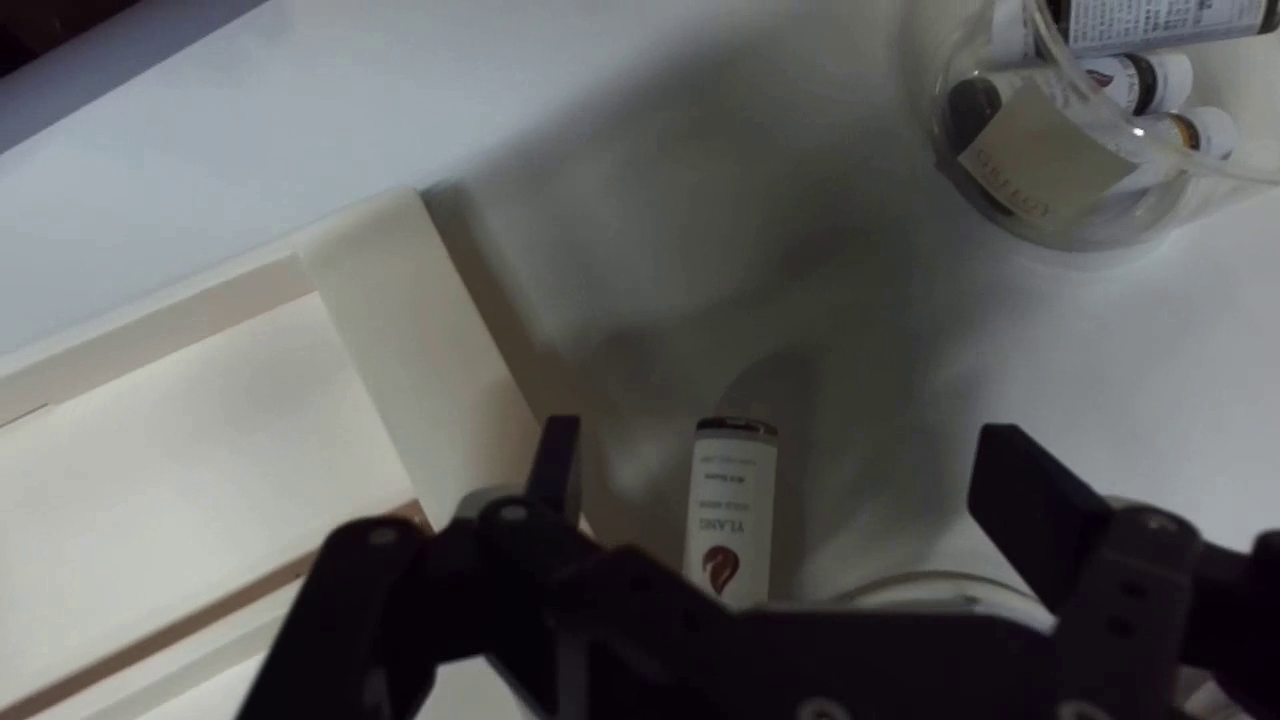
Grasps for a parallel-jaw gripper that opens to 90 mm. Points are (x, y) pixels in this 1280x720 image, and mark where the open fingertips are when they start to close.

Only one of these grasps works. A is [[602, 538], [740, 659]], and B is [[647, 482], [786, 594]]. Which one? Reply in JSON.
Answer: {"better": "B", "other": "slips"}

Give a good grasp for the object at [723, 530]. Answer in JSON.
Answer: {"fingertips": [[645, 496], [799, 516]]}

